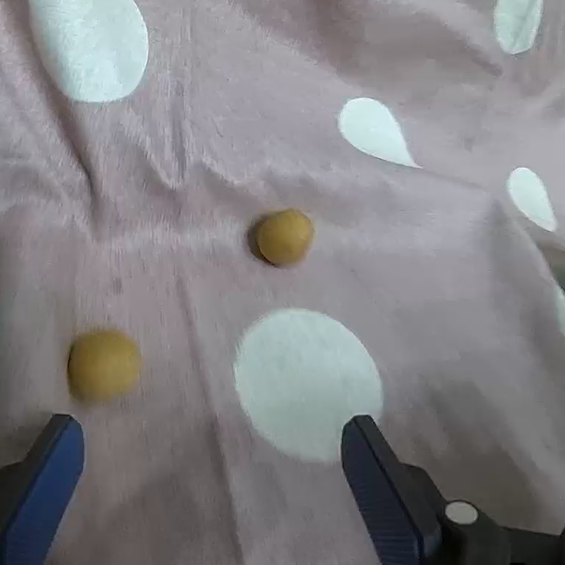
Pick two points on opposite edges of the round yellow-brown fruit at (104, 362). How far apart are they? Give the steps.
Physical size ~ 2.5 cm
Endpoints: (104, 329), (104, 400)
Apparent size = 400 - 329 = 71 px
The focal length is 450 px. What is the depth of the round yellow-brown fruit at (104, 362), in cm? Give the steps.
Depth = focal length * physical size / apparent size = 450 * 2.5 / 71 = 15.8 cm
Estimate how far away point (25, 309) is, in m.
0.132
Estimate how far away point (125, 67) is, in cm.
17.2
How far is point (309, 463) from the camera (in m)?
0.164
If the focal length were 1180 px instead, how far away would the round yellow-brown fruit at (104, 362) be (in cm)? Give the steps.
Depth = focal length * physical size / apparent size = 1180 * 2.5 / 71 = 41.5 cm
